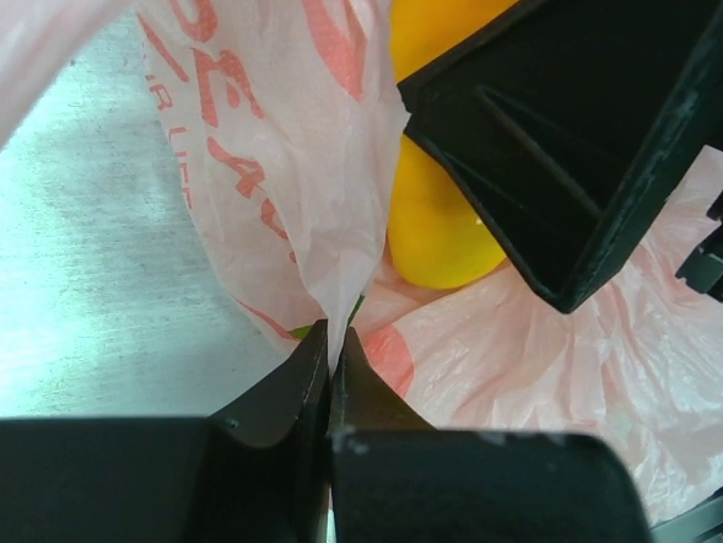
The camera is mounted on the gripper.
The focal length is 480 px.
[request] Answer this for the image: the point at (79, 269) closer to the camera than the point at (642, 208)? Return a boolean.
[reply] false
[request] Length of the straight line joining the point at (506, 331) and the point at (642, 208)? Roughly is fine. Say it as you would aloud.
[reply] eleven centimetres
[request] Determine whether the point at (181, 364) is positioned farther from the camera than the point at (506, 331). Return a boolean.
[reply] false
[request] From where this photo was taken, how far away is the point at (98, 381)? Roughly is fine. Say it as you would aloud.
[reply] sixteen centimetres
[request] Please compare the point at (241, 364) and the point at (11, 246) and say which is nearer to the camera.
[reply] the point at (11, 246)
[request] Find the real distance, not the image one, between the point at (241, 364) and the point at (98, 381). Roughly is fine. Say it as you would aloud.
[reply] five centimetres
